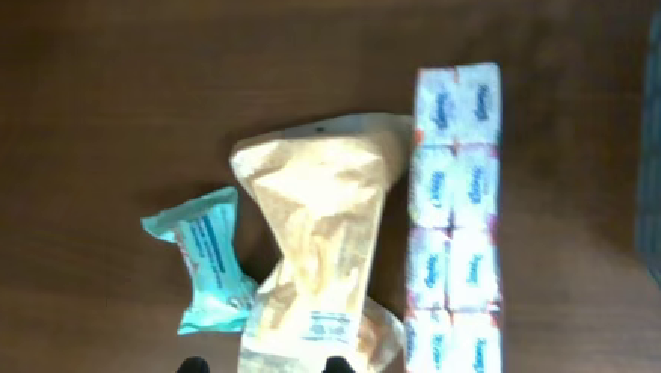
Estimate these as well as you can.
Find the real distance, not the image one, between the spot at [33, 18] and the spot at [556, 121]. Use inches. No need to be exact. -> 21
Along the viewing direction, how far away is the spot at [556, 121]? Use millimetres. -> 391
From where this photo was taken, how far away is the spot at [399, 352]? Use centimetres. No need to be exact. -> 39
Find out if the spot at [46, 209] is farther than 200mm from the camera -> Yes
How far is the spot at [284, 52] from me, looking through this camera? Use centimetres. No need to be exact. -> 44
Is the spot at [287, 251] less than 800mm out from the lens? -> Yes
